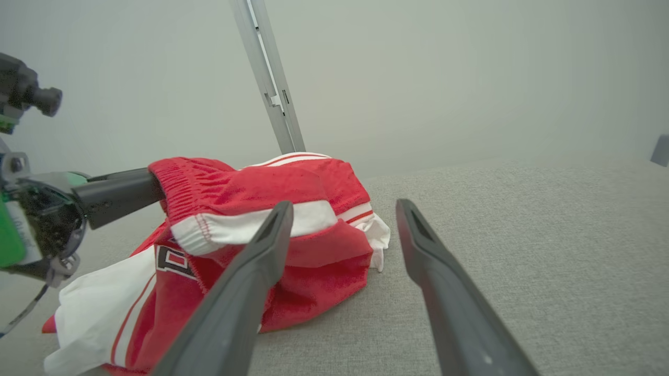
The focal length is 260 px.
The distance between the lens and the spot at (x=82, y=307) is 9.5 in.
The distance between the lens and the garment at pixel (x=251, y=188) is 6.2 in.
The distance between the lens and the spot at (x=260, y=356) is 8.1 in.
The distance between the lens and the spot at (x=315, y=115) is 27.4 in.
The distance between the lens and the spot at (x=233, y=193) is 6.0 in.
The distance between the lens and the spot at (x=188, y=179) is 6.1 in.
